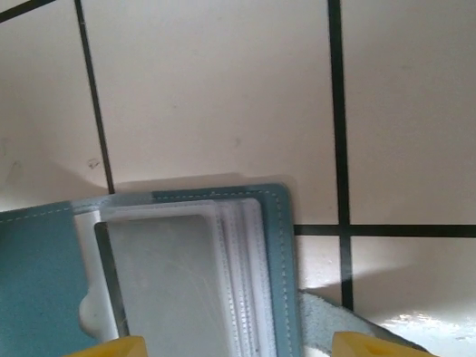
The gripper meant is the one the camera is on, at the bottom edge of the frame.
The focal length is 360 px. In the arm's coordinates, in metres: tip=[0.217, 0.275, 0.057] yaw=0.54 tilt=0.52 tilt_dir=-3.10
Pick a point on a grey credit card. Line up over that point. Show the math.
Grey credit card: at (175, 308)
Spot straight below the gripper: (291, 290)
Error right in the picture ≈ -0.050 m
Error up in the picture ≈ -0.015 m
Picture right, in the arm's axes = (cos(yaw), sin(yaw)) = (cos(0.54), sin(0.54)) = (0.858, 0.514)
Picture up, in the arm's axes = (-sin(yaw), cos(yaw)) = (-0.514, 0.858)
Move = error right * picture right + error up * picture up = -0.050 * (0.858, 0.514) + (-0.015) * (-0.514, 0.858) = (-0.035, -0.039) m
Target = tip + move = (0.217, 0.275) + (-0.035, -0.039) = (0.182, 0.236) m
Length of the move = sqrt((-0.035)^2 + (-0.039)^2) = 0.052 m
Lined up already (within 0.02 m)? 0.052 >= 0.02, so no
